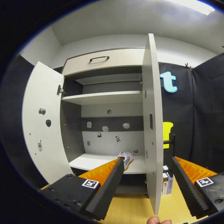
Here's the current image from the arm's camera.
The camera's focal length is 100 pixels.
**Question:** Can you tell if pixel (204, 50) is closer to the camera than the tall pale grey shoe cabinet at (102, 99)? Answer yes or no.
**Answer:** No.

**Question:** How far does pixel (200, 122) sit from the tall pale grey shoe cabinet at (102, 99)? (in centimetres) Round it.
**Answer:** 98

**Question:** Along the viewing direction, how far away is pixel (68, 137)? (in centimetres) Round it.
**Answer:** 60

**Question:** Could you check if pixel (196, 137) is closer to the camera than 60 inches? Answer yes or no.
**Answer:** Yes.

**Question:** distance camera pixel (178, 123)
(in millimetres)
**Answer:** 858

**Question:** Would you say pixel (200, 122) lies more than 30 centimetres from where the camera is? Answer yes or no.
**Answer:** Yes.

